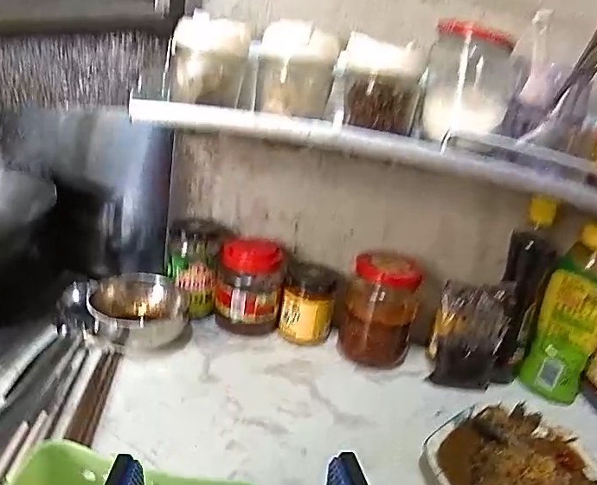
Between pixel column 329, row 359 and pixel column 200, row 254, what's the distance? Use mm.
Roughly 211 millimeters
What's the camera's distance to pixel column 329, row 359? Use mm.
Roughly 664 millimeters
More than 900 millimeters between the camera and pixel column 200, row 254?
No
